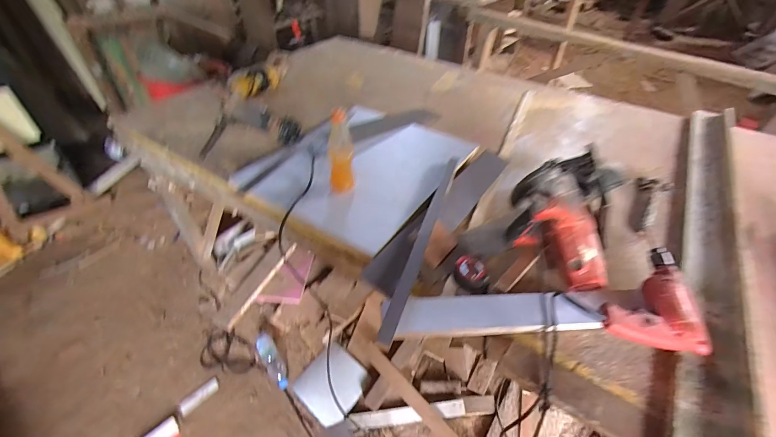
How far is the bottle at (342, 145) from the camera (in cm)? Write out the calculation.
Edge pixels: (339, 108), (340, 193)
Actual span ≈ 19.9 cm
Span in the image = √((340 - 339)² + (193 - 108)²) = 85 px
Focal length ≈ 350 px
Distance from the camera = focal length × actual span / span in the image = 350 × 19.9 / 85 = 81.9 cm
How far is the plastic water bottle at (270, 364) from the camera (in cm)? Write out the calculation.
Edge pixels: (258, 335), (285, 389)
Actual span ≈ 24.1 cm
Span in the image = √((285 - 258)² + (389 - 335)²) = 60 px
Distance from the camera = focal length × actual span / span in the image = 350 × 24.1 / 60 = 140.6 cm
